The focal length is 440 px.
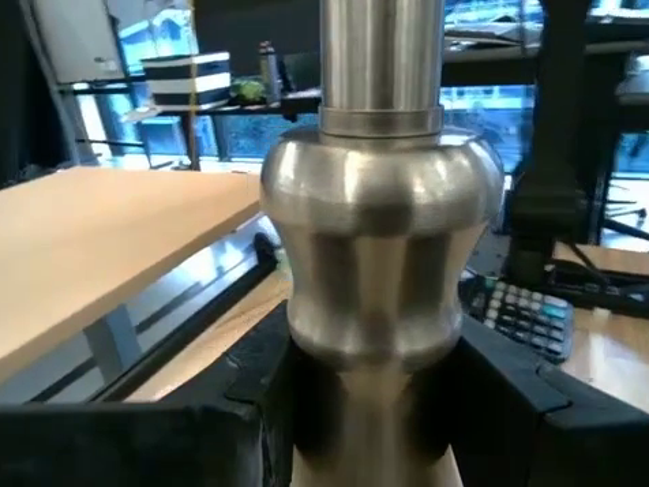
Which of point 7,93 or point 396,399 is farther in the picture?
point 7,93

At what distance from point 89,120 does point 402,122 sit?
12.861ft

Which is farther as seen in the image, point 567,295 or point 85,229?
point 85,229

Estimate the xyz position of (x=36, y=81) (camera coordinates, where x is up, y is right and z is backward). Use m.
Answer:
(1.171, -2.083, -3.122)

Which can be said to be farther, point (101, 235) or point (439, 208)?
point (101, 235)

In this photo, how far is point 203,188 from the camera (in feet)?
3.015

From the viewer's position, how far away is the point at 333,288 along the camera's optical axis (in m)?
0.073

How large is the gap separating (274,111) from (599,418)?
191.0 cm

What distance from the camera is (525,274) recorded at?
586 millimetres

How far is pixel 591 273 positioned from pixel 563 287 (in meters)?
0.050

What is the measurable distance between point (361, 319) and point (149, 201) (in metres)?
0.880

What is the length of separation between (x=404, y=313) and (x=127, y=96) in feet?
11.867

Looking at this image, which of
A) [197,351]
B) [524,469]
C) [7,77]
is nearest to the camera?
[524,469]

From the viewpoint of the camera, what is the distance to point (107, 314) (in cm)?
57.9

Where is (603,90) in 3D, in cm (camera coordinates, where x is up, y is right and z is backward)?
(24.3, 44.4, -70.5)

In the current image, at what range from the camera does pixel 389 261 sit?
2.67 inches

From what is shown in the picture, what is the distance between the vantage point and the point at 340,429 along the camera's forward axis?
8.1 centimetres

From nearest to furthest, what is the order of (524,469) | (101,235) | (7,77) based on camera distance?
(524,469) < (101,235) < (7,77)

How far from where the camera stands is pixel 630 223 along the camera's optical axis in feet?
6.767

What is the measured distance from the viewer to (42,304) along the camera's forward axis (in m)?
0.537

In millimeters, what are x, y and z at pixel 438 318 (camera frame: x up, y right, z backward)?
(-13, 20, -77)

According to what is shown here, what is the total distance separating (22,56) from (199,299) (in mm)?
3275

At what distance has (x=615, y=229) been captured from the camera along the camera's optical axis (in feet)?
6.428
